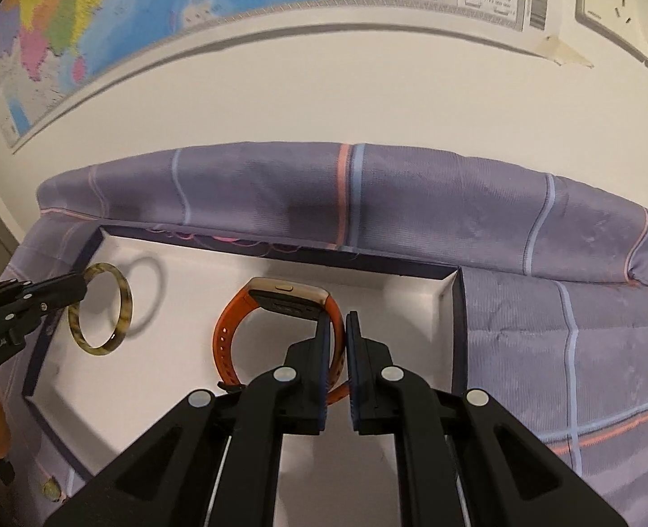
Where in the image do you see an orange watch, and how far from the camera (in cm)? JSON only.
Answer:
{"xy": [234, 320], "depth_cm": 13.8}

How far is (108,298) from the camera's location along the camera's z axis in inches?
7.21

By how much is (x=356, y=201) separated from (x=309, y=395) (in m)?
0.164

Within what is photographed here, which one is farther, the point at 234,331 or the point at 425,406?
the point at 234,331

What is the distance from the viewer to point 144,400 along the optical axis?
5.34 inches

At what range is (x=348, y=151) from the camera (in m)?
0.193

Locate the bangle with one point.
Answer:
(123, 307)

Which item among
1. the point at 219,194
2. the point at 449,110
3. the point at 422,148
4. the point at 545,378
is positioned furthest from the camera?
the point at 219,194

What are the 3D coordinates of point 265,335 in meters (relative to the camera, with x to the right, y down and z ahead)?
(-0.035, 0.042, 0.158)

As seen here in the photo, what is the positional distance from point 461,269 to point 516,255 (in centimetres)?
11.5

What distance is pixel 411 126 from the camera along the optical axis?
178 millimetres

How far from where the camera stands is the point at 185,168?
227mm

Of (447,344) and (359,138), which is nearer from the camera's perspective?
(447,344)

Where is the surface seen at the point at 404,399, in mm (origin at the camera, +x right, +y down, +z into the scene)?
(22, 38, 67)

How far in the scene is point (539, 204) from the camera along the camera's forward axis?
0.552 ft

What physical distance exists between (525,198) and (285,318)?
0.198 metres

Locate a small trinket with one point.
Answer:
(51, 487)

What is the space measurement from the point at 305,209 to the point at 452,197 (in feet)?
0.389

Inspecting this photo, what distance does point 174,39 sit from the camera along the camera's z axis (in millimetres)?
141

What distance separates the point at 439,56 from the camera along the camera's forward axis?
13.0 centimetres
